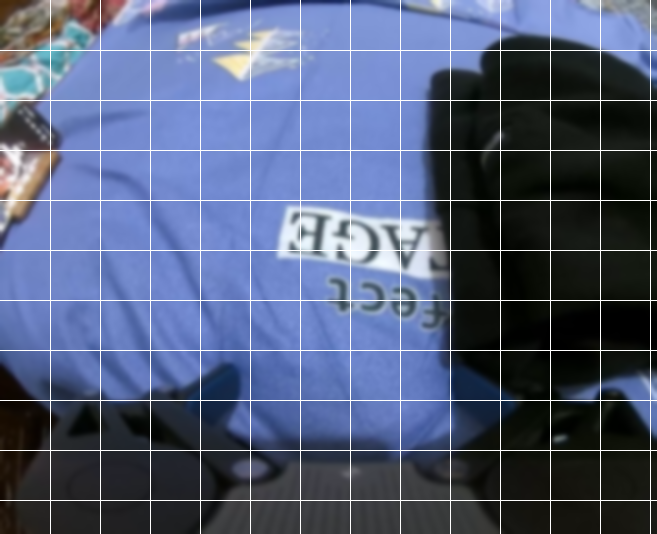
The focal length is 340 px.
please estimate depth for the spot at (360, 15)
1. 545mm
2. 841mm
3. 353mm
3
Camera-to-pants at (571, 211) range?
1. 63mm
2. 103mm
2
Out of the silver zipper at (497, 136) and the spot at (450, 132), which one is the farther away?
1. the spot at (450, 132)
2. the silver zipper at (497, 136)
1
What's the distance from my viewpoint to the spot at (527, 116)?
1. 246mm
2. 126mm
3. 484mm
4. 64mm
2
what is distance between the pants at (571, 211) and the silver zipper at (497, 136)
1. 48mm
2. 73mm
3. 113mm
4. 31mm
1
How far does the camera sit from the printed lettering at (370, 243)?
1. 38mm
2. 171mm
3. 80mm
2
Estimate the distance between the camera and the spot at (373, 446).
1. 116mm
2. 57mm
1
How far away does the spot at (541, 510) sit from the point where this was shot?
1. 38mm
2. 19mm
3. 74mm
1
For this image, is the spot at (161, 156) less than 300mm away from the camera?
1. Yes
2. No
1
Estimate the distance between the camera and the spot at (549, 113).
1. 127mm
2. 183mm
1
